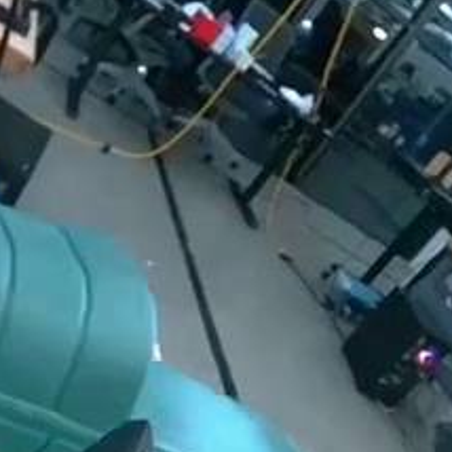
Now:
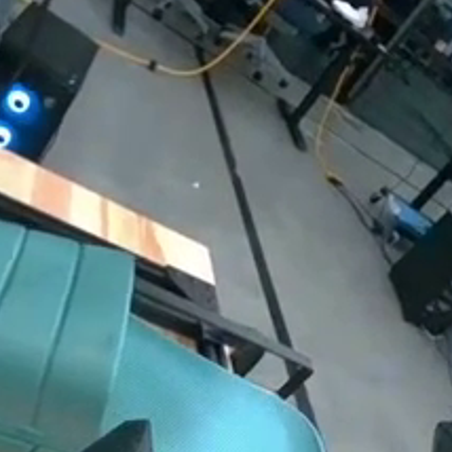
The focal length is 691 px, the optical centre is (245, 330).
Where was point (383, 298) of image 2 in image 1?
[337, 372]
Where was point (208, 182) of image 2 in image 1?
[161, 260]
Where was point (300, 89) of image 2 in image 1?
[251, 170]
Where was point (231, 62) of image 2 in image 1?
[183, 145]
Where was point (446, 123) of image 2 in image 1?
[392, 201]
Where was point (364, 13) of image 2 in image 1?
[310, 100]
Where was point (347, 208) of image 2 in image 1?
[298, 283]
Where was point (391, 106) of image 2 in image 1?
[339, 185]
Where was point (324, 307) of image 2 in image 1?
[278, 382]
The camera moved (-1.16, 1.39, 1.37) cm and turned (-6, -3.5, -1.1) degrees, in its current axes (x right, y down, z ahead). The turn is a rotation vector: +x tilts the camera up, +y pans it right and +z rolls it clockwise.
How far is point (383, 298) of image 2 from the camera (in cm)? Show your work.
Same point in image 1: (337, 372)
Lens distortion: small
Without the rotation = (337, 372) rotated by (6, 3.5, 1.1) degrees = (380, 302)
Parallax in y = 302 − 298 = 4 px, too small to triangulate
Depth by eye ≈ 344.2 cm
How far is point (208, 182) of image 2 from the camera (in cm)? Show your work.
Same point in image 1: (161, 260)
Lens distortion: small
Without the rotation = (161, 260) rotated by (6, 3.5, 1.1) degrees = (205, 185)
Parallax in x = 205 − 208 = -3 px, too small to triangulate
Depth by eye ≈ 314.5 cm
